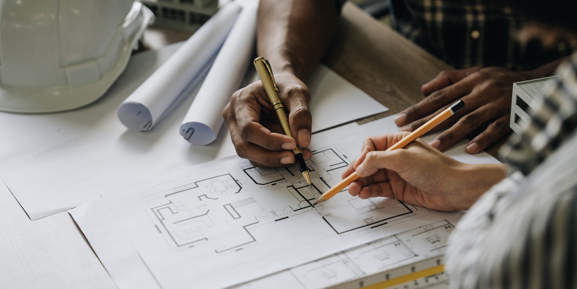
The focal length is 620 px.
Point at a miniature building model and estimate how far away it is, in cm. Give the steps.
Location: (528, 99)
Opposite edges: (509, 125), (555, 75)
Size in pixels = sqrt((555 - 509)^2 + (125 - 75)^2) = 68 px
True size: about 6.6 cm
Depth = focal length * true size / size in pixels = 620 * 6.6 / 68 = 60.2 cm
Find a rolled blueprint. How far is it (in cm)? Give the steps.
Location: (221, 81)
Opposite edges: (192, 142), (255, 7)
Size in pixels = sqrt((255 - 192)^2 + (142 - 7)^2) = 149 px
True size: about 16.9 cm
Depth = focal length * true size / size in pixels = 620 * 16.9 / 149 = 70.3 cm
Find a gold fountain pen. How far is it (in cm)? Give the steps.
Location: (279, 110)
Opposite edges: (258, 57), (310, 184)
Size in pixels = sqrt((310 - 258)^2 + (184 - 57)^2) = 137 px
True size: about 14.1 cm
Depth = focal length * true size / size in pixels = 620 * 14.1 / 137 = 63.8 cm
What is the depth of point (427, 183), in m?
0.546
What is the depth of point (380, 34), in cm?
85.2
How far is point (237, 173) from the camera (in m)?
0.619
